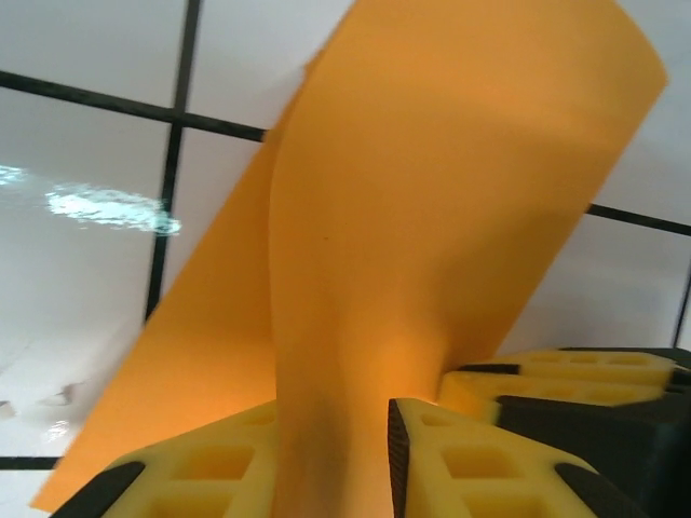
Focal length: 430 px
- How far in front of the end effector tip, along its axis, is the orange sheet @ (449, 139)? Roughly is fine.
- Approximately 7 cm
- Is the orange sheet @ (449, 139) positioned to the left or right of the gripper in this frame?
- Right
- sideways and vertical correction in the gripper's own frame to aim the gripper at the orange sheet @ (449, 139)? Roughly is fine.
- 3 cm to the right, then 5 cm up
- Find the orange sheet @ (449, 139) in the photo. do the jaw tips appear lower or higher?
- Lower
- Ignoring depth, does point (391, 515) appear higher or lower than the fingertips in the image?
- Lower
